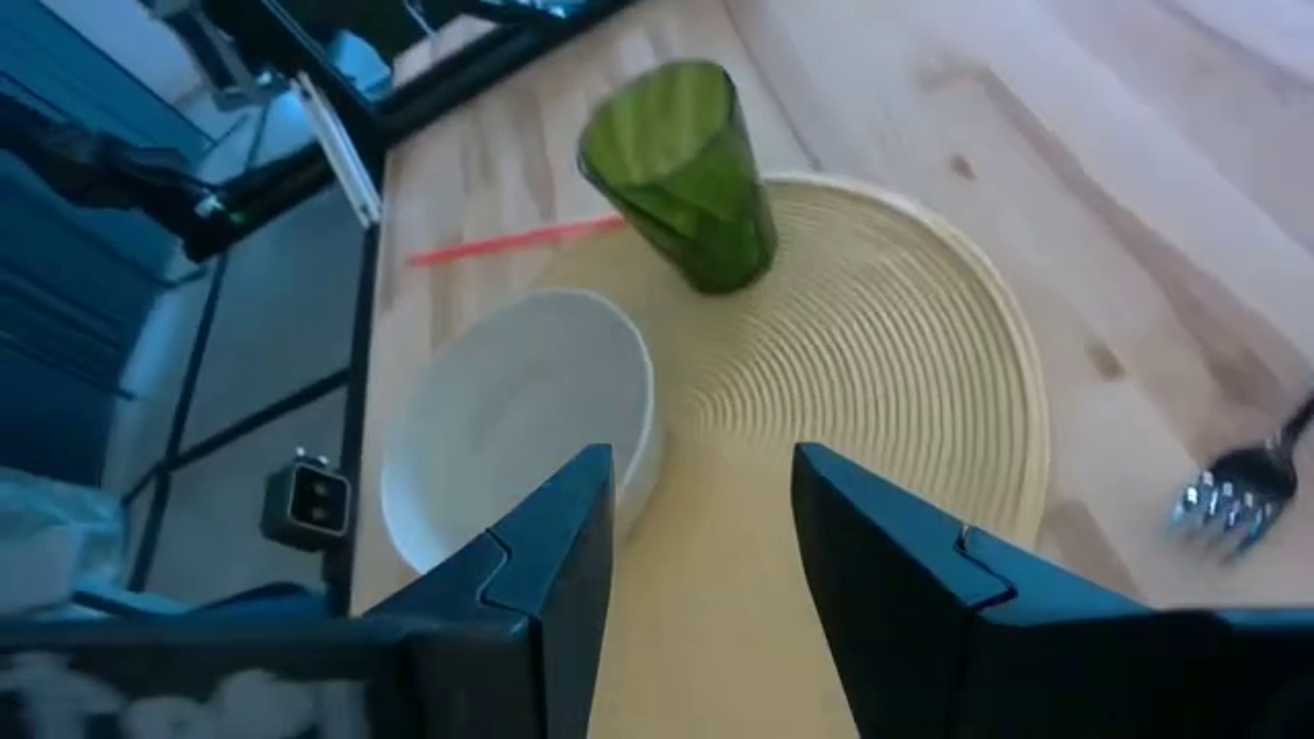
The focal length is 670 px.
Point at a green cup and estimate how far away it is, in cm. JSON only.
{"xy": [684, 169], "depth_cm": 31.7}
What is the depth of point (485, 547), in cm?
7.1
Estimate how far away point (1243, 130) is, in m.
0.32
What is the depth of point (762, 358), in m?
0.38
